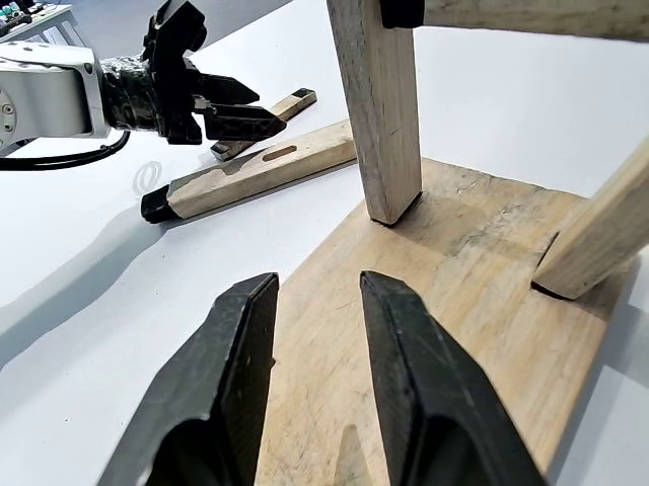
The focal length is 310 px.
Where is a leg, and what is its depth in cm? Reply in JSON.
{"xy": [375, 55], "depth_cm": 12.9}
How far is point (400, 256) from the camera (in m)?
0.176
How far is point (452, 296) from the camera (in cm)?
15.4
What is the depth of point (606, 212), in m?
0.104
